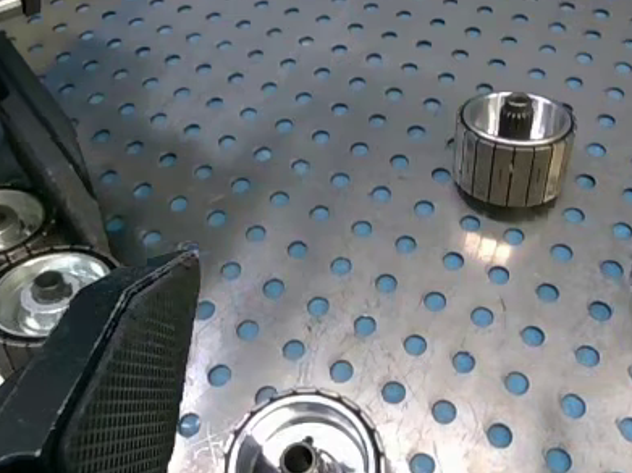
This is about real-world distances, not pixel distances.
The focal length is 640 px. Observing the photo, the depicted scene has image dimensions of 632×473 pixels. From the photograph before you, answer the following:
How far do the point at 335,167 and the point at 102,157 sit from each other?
0.086 meters

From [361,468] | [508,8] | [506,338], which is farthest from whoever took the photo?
[508,8]

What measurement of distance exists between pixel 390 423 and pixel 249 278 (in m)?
0.063

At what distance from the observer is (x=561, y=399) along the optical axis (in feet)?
0.558

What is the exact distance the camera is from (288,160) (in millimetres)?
229

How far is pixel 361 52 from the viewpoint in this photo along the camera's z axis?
0.258 metres

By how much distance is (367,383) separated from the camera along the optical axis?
178 millimetres

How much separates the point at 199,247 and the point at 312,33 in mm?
114

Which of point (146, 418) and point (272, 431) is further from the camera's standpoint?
point (272, 431)

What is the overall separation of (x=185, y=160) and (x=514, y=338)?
130 mm

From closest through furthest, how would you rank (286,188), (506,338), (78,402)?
(78,402), (506,338), (286,188)

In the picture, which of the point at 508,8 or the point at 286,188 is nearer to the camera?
the point at 286,188

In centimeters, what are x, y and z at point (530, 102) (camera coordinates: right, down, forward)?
(6.7, -4.2, 19.3)

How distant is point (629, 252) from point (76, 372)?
0.175 meters

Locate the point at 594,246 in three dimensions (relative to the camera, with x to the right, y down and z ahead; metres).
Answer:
(0.087, 0.003, 0.195)

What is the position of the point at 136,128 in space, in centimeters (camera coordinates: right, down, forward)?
(-6.8, -4.2, 24.5)

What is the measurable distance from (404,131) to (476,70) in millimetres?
43

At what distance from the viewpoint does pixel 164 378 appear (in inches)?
3.34

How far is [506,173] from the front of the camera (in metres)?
0.192

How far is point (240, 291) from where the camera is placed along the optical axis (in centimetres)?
19.9

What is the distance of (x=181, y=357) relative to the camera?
9.2 centimetres

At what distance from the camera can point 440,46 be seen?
0.255 meters
